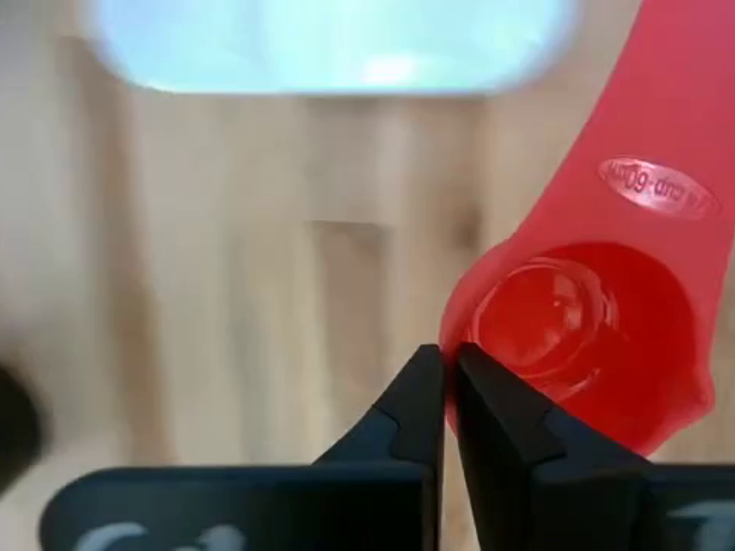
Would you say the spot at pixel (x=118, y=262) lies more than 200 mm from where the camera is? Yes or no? Yes
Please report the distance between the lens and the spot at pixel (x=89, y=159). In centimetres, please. 28 cm
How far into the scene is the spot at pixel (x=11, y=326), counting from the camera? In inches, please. 13 in
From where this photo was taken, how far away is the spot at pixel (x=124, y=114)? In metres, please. 0.27 m
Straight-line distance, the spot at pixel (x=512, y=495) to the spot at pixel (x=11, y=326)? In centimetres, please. 35 cm
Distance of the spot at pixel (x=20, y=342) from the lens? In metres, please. 0.32 m
